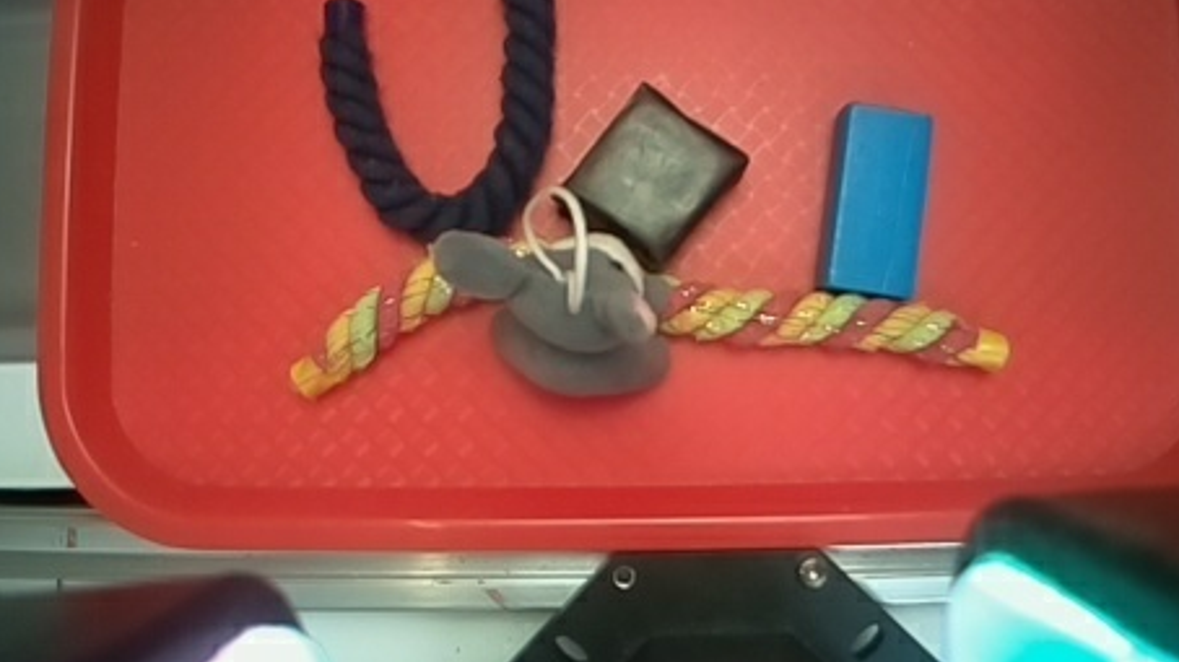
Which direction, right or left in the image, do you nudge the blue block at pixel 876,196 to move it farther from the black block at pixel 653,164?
right
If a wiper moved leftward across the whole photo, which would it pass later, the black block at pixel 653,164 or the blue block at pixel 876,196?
the black block
